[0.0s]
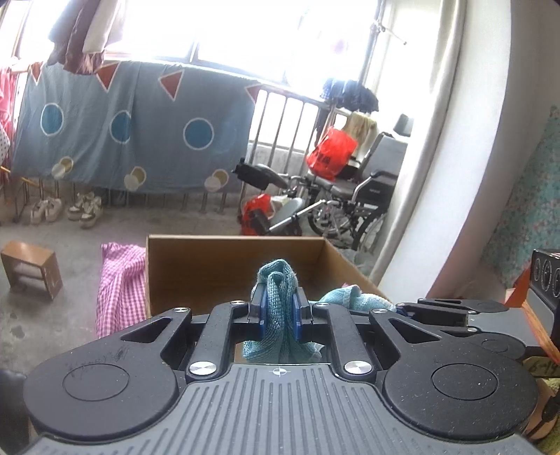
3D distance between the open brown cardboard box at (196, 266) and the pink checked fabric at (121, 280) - 0.14 m
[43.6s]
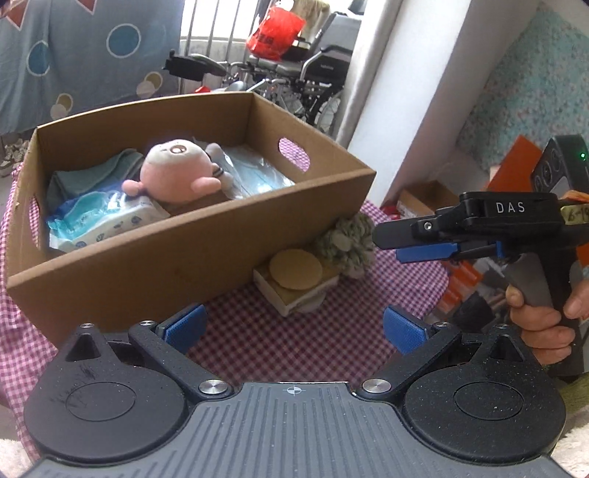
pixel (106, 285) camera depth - 0.16 m
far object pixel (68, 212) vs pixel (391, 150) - pixel (391, 150)
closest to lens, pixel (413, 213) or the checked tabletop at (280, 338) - the checked tabletop at (280, 338)
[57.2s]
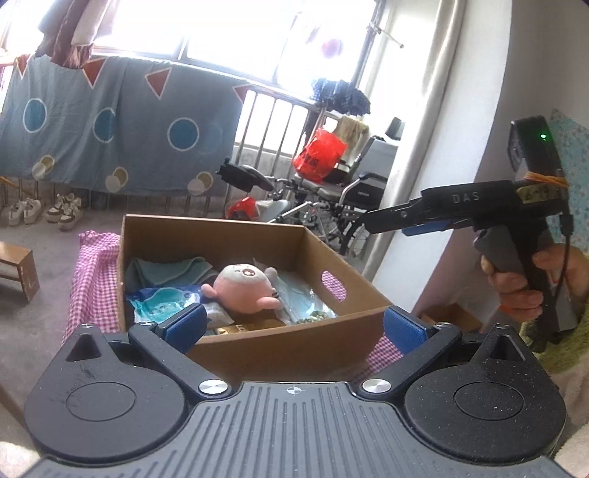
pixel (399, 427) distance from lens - 0.05 m
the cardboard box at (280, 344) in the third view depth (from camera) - 0.28 m
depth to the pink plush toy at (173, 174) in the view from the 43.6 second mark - 0.28 m
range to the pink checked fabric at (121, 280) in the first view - 0.39 m
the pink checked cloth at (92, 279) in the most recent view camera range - 0.35 m
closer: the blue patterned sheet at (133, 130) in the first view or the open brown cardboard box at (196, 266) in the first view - the open brown cardboard box
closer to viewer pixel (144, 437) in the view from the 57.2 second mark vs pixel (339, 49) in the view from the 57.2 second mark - pixel (144, 437) in the view from the 57.2 second mark
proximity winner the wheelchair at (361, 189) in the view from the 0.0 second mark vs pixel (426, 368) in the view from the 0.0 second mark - pixel (426, 368) in the view from the 0.0 second mark
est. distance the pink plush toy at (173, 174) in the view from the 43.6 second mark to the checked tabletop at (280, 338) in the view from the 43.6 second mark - 0.21 m
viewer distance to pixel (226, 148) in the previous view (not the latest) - 0.43 m
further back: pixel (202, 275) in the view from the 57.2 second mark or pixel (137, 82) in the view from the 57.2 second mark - pixel (137, 82) in the view from the 57.2 second mark
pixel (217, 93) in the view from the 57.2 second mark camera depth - 1.53 m
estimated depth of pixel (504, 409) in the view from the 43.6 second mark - 0.04 m
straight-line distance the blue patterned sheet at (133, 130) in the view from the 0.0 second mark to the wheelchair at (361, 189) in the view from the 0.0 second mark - 1.42 m
